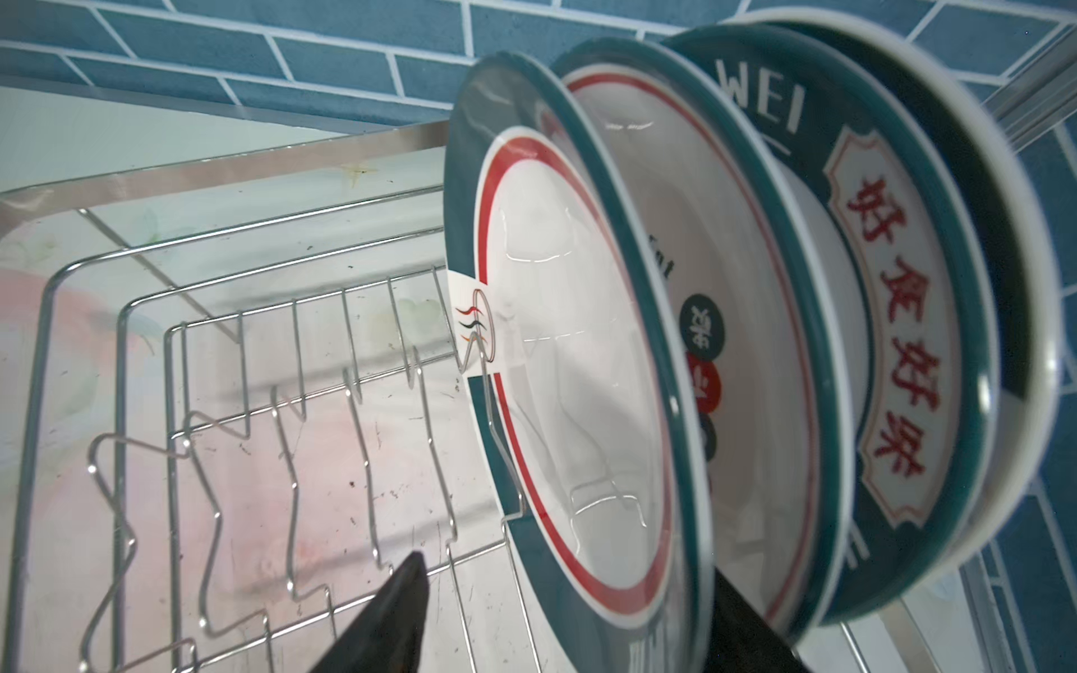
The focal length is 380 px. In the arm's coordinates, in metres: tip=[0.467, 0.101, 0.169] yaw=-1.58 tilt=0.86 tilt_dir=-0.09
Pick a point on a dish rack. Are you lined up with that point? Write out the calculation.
Dish rack: pixel (233, 407)
Going straight down, the gripper lands at: (524, 542)
Gap right in the picture ≈ -0.187 m
Gap up in the picture ≈ 0.075 m
Picture right, in the arm's axes = (cos(yaw), sin(yaw)) = (cos(-1.58), sin(-1.58)) = (-0.009, -1.000)
Picture up, in the arm's axes = (-sin(yaw), cos(yaw)) = (1.000, -0.009)
Move = gap right × picture right + gap up × picture up = -0.187 × (-0.009, -1.000) + 0.075 × (1.000, -0.009) = (0.077, 0.186) m
Goal = tip + move = (0.467, 0.101) + (0.077, 0.186) = (0.544, 0.287) m
Distance to move = √(0.077² + 0.186²) = 0.201 m
Lined up (within 0.02 m)? 0.201 ≥ 0.02, so no
